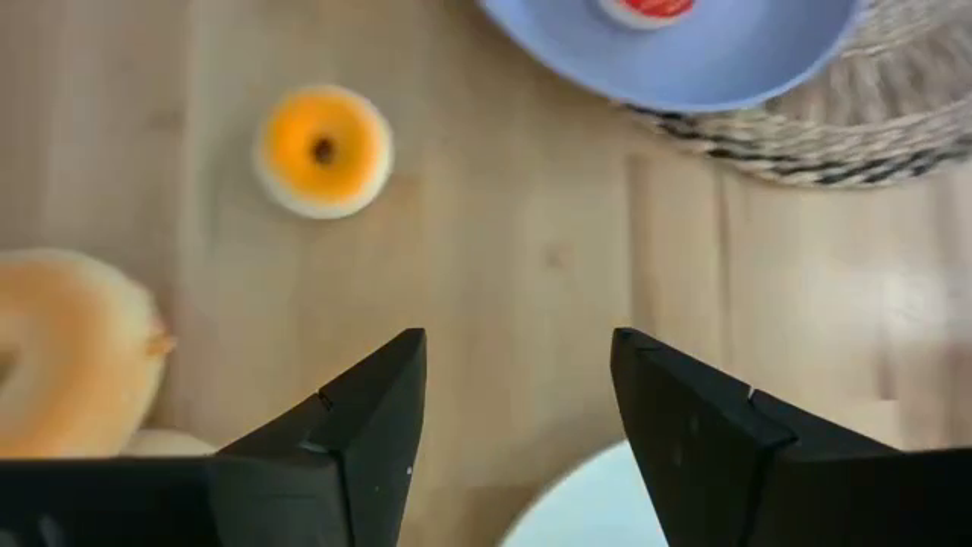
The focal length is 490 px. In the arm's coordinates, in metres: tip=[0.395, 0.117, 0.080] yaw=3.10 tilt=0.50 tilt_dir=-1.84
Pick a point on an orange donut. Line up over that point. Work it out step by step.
Orange donut: at (322, 154)
Going straight down, the gripper lands at: (483, 345)
Offset right in the picture ≈ -0.061 m
Offset up in the picture ≈ 0.069 m
Picture right, in the arm's axes = (cos(yaw), sin(yaw)) = (cos(3.10), sin(3.10)) = (-0.999, 0.042)
Picture up, in the arm's axes = (-sin(yaw), cos(yaw)) = (-0.042, -0.999)
Move = offset right × picture right + offset up × picture up = -0.061 × (-0.999, 0.042) + 0.069 × (-0.042, -0.999) = (0.058, -0.071) m
Goal = tip + move = (0.395, 0.117) + (0.058, -0.071) = (0.453, 0.046) m
Length of the move = √(0.058² + (-0.071)²) = 0.092 m
Lined up already (within 0.02 m)? 0.092 ≥ 0.02, so no
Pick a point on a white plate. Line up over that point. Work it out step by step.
White plate: at (593, 511)
Going straight down, the gripper lands at: (483, 345)
Offset right in the picture ≈ 0.043 m
Offset up in the picture ≈ -0.065 m
Picture right, in the arm's axes = (cos(yaw), sin(yaw)) = (cos(3.10), sin(3.10)) = (-0.999, 0.042)
Picture up, in the arm's axes = (-sin(yaw), cos(yaw)) = (-0.042, -0.999)
Move = offset right × picture right + offset up × picture up = 0.043 × (-0.999, 0.042) + (-0.065) × (-0.042, -0.999) = (-0.040, 0.067) m
Goal = tip + move = (0.395, 0.117) + (-0.040, 0.067) = (0.355, 0.184) m
Length of the move = √((-0.040)² + 0.067²) = 0.078 m
Lined up already (within 0.02 m)? 0.078 ≥ 0.02, so no
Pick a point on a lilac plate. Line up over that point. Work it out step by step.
Lilac plate: at (731, 58)
Going straight down, the gripper lands at: (483, 345)
Offset right in the picture ≈ 0.105 m
Offset up in the picture ≈ 0.120 m
Picture right, in the arm's axes = (cos(yaw), sin(yaw)) = (cos(3.10), sin(3.10)) = (-0.999, 0.042)
Picture up, in the arm's axes = (-sin(yaw), cos(yaw)) = (-0.042, -0.999)
Move = offset right × picture right + offset up × picture up = 0.105 × (-0.999, 0.042) + 0.120 × (-0.042, -0.999) = (-0.110, -0.115) m
Goal = tip + move = (0.395, 0.117) + (-0.110, -0.115) = (0.285, 0.002) m
Length of the move = √((-0.110)² + (-0.115)²) = 0.159 m
Lined up already (within 0.02 m)? 0.159 ≥ 0.02, so no
